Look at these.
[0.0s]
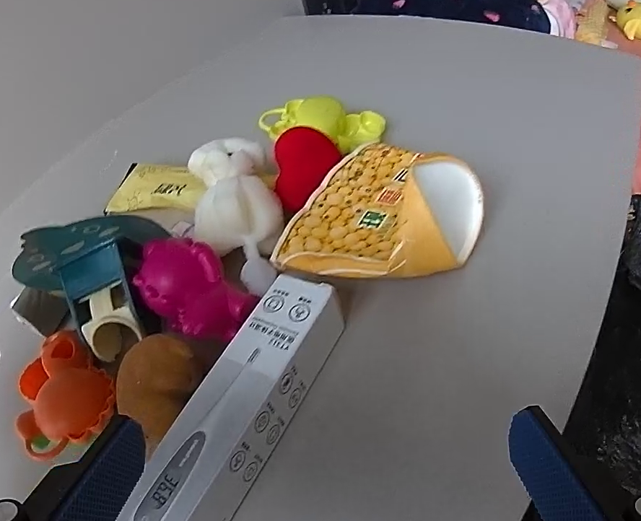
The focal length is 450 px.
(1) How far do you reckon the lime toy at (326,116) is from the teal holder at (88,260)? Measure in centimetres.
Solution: 16.6 centimeters
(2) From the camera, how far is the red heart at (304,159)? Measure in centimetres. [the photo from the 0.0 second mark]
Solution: 22.9 centimeters
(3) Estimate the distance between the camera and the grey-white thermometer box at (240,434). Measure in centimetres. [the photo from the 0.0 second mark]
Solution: 14.0 centimeters
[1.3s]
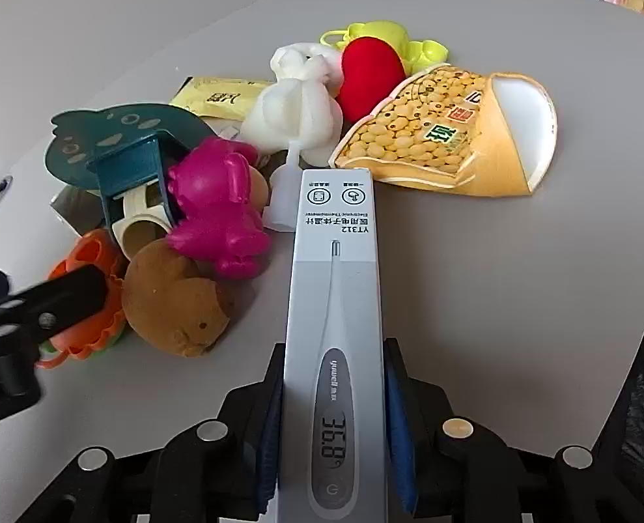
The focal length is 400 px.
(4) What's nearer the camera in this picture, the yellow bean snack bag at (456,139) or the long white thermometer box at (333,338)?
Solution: The long white thermometer box
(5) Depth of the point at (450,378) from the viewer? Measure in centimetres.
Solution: 12.1 centimeters
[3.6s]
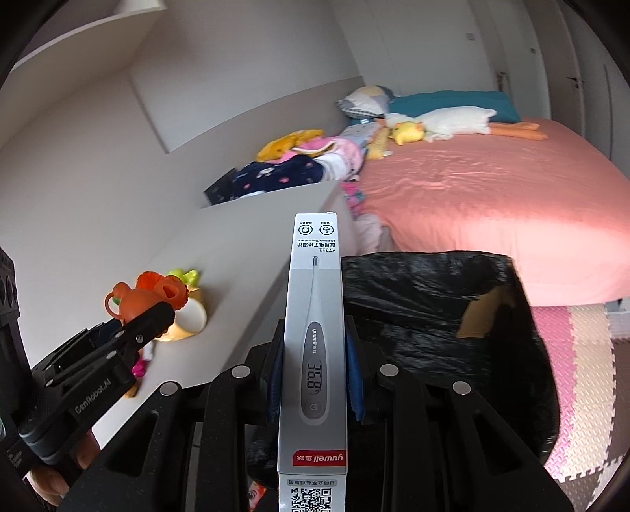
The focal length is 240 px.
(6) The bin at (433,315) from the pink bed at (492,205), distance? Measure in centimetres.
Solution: 54.0 centimeters
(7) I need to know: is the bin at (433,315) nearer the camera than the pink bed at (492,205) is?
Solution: Yes
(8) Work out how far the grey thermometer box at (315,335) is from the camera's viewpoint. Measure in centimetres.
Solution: 10.3 centimeters
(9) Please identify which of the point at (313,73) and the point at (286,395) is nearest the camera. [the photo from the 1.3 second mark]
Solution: The point at (286,395)
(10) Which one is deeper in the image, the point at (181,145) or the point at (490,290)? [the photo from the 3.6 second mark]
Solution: The point at (181,145)
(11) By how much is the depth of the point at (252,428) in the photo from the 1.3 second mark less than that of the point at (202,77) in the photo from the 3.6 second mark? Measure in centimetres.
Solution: 53.9 centimeters
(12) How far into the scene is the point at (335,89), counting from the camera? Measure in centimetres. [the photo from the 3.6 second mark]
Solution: 152.5 centimeters
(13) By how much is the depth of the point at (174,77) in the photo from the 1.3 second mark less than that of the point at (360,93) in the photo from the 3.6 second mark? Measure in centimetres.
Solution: 124.8 centimeters
